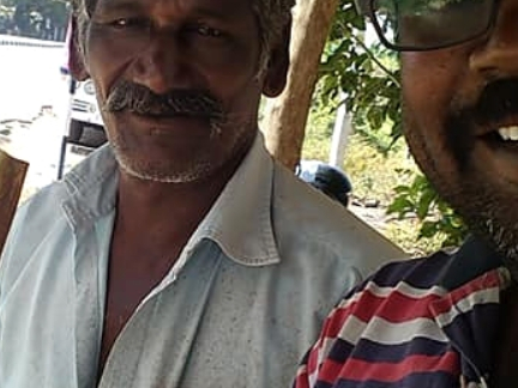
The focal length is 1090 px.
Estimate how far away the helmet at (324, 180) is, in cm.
501.6
